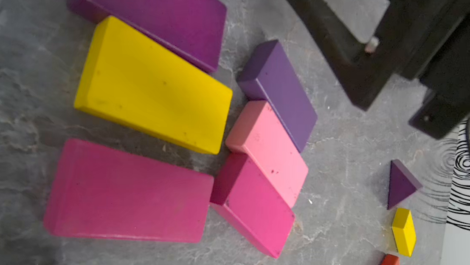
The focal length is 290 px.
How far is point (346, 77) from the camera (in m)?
0.12
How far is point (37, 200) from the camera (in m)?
0.10
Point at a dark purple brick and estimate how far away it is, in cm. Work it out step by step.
Pixel: (279, 92)
Edge pixels: (253, 51), (303, 151)
Size in pixels = √((303 - 253)² + (151 - 51)²) = 112 px
Actual size ≈ 6.5 cm
Depth = focal length × actual size / size in pixels = 290 × 6.5 / 112 = 16.8 cm
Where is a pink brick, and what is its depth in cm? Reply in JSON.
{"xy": [269, 149], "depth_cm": 15.7}
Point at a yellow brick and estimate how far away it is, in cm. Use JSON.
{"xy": [152, 87], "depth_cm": 10.6}
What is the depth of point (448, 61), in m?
0.10
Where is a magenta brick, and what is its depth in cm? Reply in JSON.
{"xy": [125, 194], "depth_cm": 10.2}
